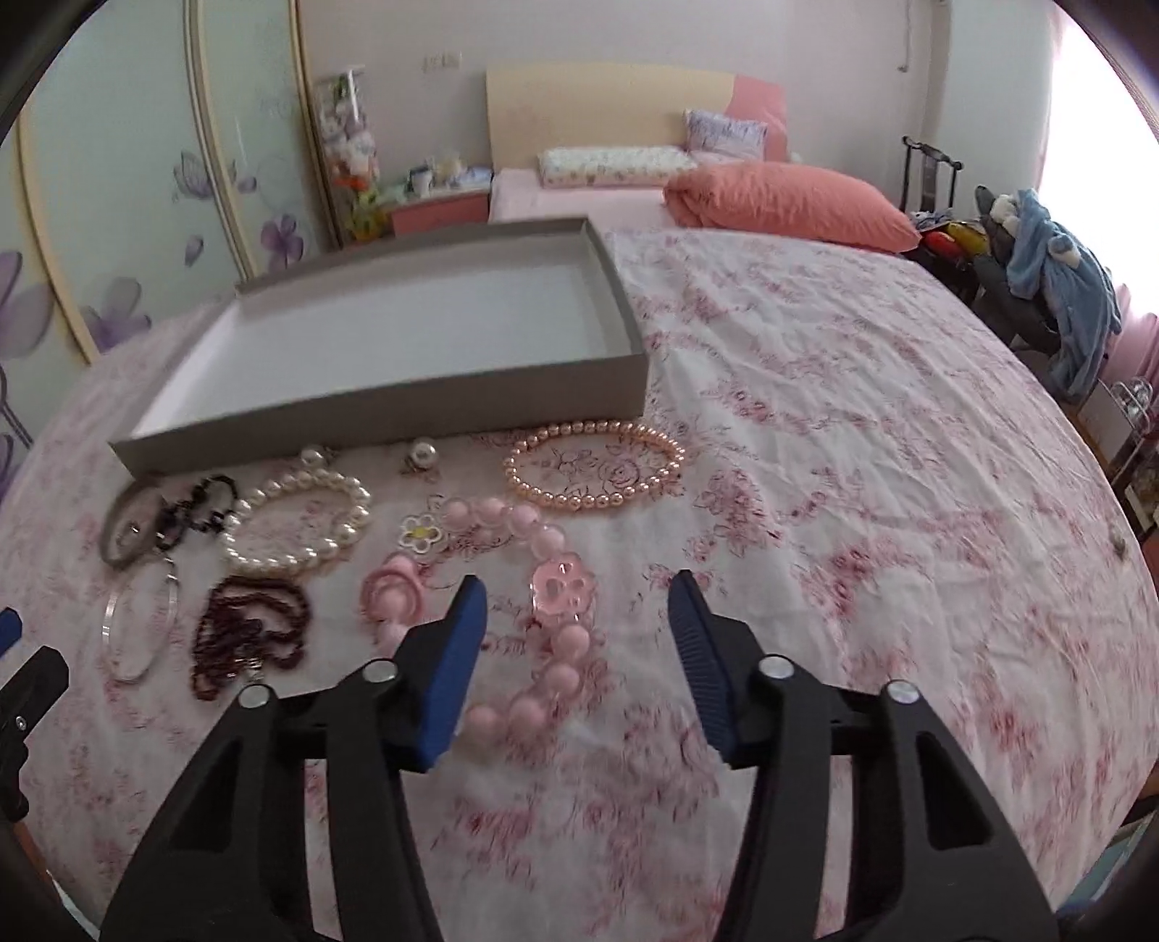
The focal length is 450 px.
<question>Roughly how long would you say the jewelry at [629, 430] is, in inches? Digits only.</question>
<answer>2.9</answer>
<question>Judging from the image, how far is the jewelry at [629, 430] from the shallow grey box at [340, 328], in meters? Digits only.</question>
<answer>0.221</answer>
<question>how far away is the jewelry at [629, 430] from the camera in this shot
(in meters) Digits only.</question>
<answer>0.195</answer>
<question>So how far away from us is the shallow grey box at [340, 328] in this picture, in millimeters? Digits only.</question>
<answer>272</answer>
